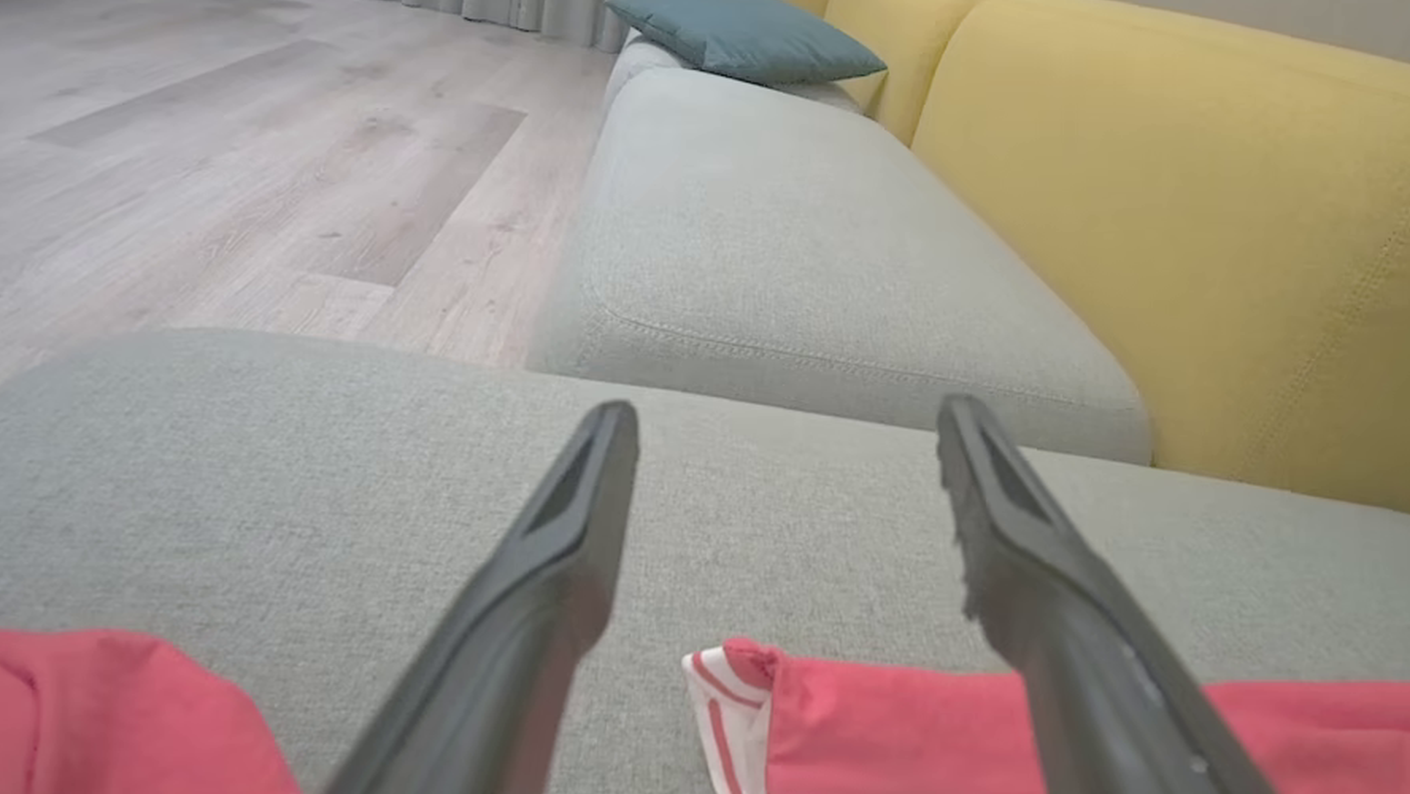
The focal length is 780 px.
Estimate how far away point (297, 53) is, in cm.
218.9
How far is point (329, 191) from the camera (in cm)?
143.7
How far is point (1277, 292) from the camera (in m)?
0.666
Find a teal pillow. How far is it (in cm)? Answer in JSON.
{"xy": [743, 37], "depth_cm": 159.0}
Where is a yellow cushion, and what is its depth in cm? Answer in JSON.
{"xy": [1336, 235], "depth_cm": 62.5}
